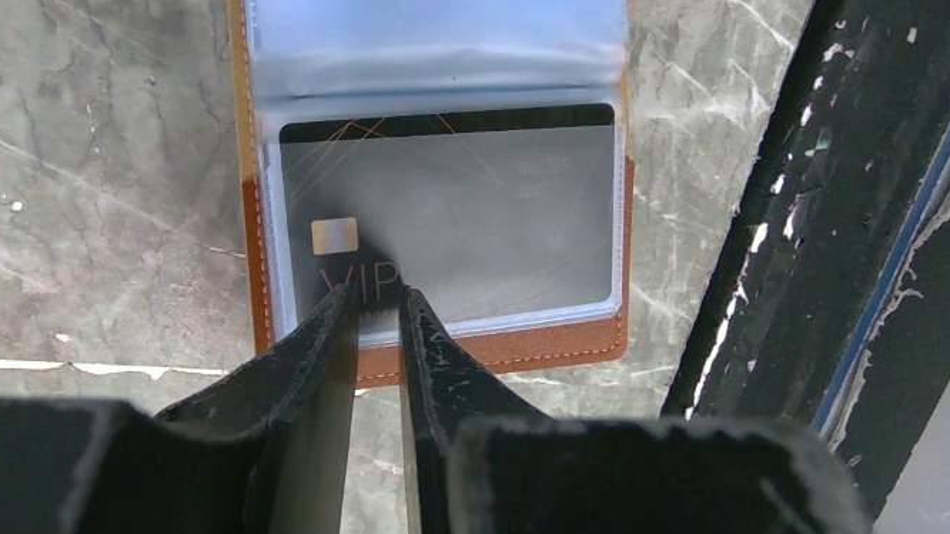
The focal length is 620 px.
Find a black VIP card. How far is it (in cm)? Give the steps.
Location: (457, 202)
Endpoints: (288, 231), (614, 210)
Apparent size = √((614 - 288)² + (231 - 210)²) = 327 px
True size ≈ 8.6 cm
Depth = focal length · true size / apparent size = 620 · 8.6 / 327 = 16.3 cm
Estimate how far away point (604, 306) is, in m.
0.170
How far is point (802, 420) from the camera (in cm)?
23.7
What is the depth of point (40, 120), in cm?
14.1
